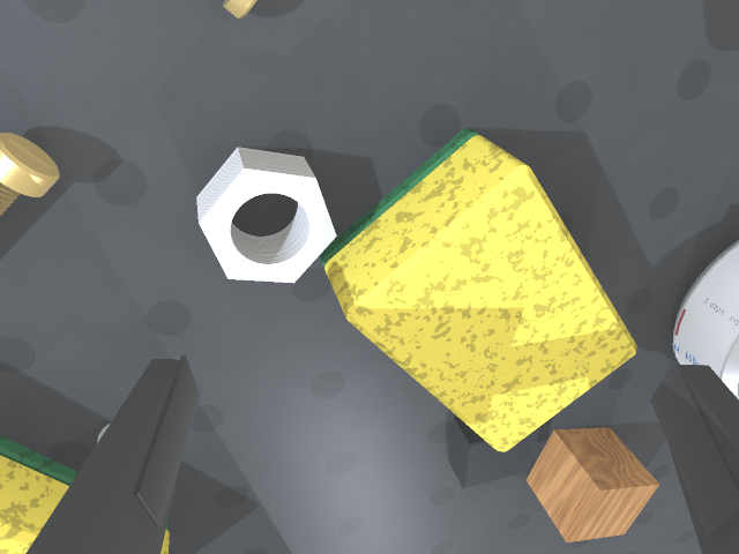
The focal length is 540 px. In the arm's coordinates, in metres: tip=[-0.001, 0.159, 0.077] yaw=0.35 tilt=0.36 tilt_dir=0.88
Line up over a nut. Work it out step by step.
Nut: at (278, 247)
Going straight down, the gripper lands at: (381, 301)
Offset right in the image ≈ -0.023 m
Offset up in the image ≈ 0.006 m
Image right, in the arm's axes = (cos(yaw), sin(yaw)) = (cos(0.35), sin(0.35)) = (0.939, 0.343)
Image up, in the arm's axes = (-sin(yaw), cos(yaw)) = (-0.343, 0.939)
Move = offset right * image right + offset up * image up = -0.023 * (0.939, 0.343) + 0.006 * (-0.343, 0.939) = (-0.024, -0.002) m
New position = tip + move = (-0.001, 0.159) + (-0.024, -0.002) = (-0.025, 0.157) m
Length of the move = sqrt((-0.024)^2 + (-0.002)^2) = 0.024 m
Lined up already (within 0.02 m)? 0.024 >= 0.02, so no
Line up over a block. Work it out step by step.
Block: at (483, 458)
Going straight down, the gripper lands at: (381, 301)
Offset right in the image ≈ 0.051 m
Offset up in the image ≈ -0.104 m
Image right, in the arm's axes = (cos(yaw), sin(yaw)) = (cos(0.35), sin(0.35)) = (0.939, 0.343)
Image up, in the arm's axes = (-sin(yaw), cos(yaw)) = (-0.343, 0.939)
Move = offset right * image right + offset up * image up = 0.051 * (0.939, 0.343) + (-0.104) * (-0.343, 0.939) = (0.084, -0.080) m
New position = tip + move = (-0.001, 0.159) + (0.084, -0.080) = (0.083, 0.079) m
Length of the move = sqrt(0.084^2 + (-0.080)^2) = 0.116 m
Lined up already (within 0.02 m)? 0.116 >= 0.02, so no
